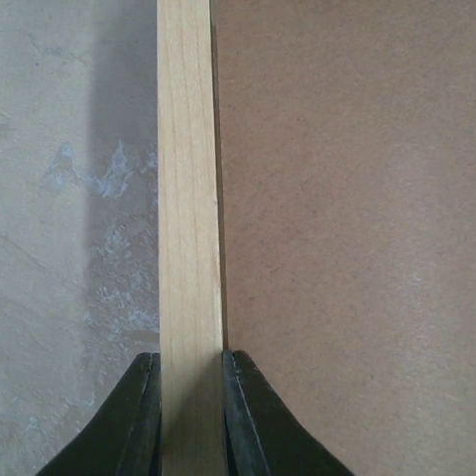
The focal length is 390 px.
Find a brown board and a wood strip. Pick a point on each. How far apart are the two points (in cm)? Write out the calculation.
Brown board: at (362, 108), depth ≈ 17.8 cm
Wood strip: at (190, 307), depth ≈ 9.1 cm
Difference across the image ≈ 11.0 cm
Depth difference = 17.8 − 9.1 = 8.7 cm
Distance = √(difference across the image² + depth difference²) = √(11.0² + 8.7²) = 14.0 cm
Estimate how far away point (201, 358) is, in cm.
8.9
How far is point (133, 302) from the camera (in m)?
0.197
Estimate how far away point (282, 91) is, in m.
0.190
